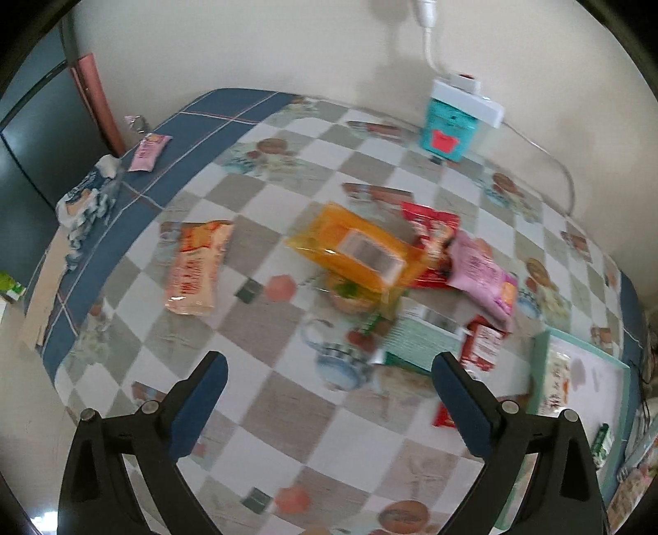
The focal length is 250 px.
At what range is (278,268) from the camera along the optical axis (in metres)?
0.248

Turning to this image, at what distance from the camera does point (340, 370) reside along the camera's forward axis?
20.8cm

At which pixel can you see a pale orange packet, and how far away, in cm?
(195, 268), 20.7 cm

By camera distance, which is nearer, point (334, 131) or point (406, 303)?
point (406, 303)

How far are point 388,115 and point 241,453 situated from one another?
543 mm

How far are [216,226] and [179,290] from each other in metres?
0.073

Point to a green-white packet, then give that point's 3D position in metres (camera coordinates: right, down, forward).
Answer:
[419,341], at (0.073, 0.047, 0.189)

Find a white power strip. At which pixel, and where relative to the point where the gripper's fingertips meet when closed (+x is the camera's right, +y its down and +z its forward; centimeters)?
[466,102], offset (19.7, -29.0, 11.9)

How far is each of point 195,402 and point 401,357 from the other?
0.156 metres

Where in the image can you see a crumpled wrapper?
[86,197]

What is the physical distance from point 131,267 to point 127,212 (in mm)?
112

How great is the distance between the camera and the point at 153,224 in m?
0.269

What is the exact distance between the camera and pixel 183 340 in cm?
21.1

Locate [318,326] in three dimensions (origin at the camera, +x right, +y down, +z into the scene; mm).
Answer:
(-9, 39, 224)

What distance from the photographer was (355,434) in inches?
7.23

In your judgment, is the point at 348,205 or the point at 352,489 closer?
the point at 352,489

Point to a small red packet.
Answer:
(444, 417)

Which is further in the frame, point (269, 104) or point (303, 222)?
point (269, 104)

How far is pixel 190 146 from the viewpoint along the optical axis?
0.344 metres

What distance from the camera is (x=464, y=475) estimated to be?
6.33 inches

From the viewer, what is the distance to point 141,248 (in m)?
0.253

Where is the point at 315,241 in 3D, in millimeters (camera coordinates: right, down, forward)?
(-10, -33, 199)

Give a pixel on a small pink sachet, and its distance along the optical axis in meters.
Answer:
(148, 150), 0.303 meters
